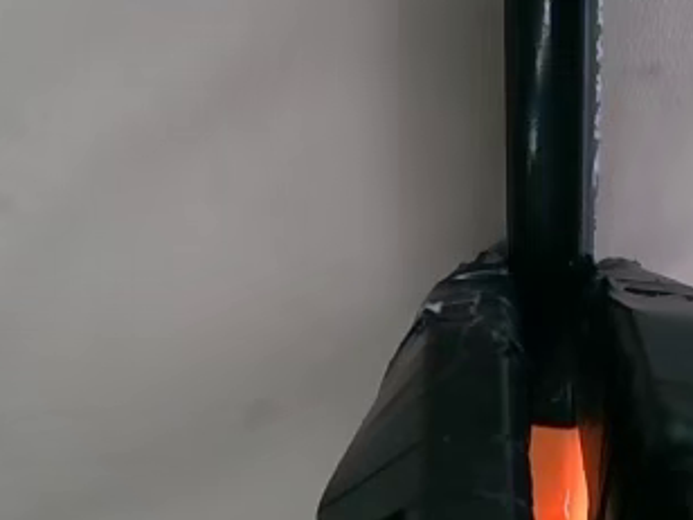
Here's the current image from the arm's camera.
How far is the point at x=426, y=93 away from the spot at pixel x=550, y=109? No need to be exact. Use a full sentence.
As the crow flies, the point at x=426, y=93 to the spot at pixel x=550, y=109 is 2 cm.
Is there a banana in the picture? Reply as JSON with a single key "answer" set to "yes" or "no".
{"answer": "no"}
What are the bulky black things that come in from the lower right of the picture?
The gripper's fingers
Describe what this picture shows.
A close-up shows black gripper fingers at a shiny dark upright bar, with a bit of bright orange between them and a plain pale grey surface behind.
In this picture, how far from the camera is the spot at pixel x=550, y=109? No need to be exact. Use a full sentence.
The spot at pixel x=550, y=109 has a depth from the camera of 8 cm.
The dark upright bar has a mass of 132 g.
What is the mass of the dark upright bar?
132 g
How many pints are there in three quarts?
There are six pints in three quarts.
